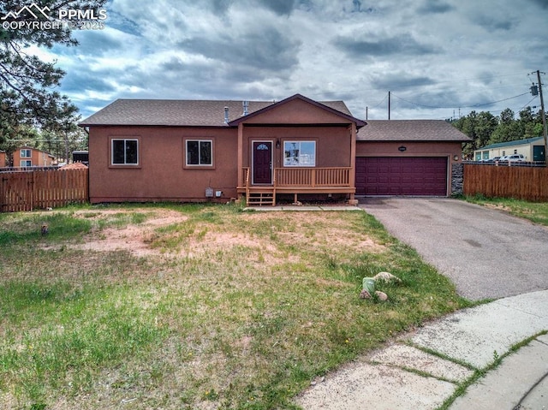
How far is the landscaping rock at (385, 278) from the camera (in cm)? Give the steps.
Edges: (373, 276), (401, 281)
True span ≈ 40.2 cm
Span in the image = √((401 − 373)² + (281 − 276)²) = 28 px
Focal length ≈ 370 px
Distance = focal length × true span ÷ span in the image = 370 × 40.2 ÷ 28 = 531.2 cm
